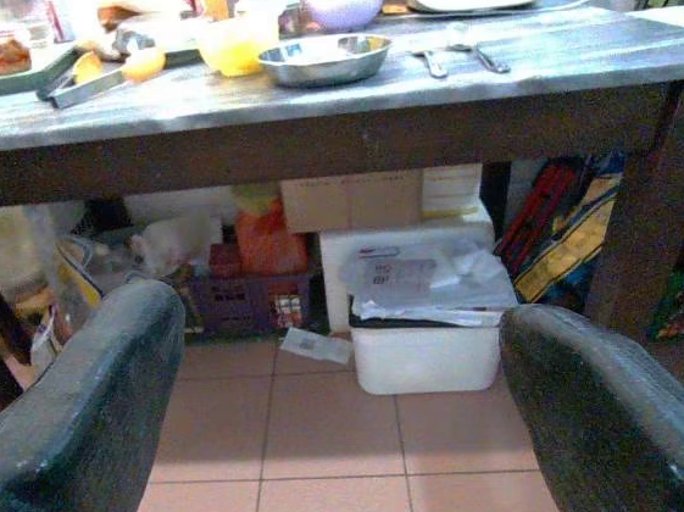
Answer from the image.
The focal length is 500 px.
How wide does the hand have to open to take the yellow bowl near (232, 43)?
Probably around 9.9 cm.
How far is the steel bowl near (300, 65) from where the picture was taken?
Depth: 50.4 cm.
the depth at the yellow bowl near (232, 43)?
Approximately 59.1 cm.
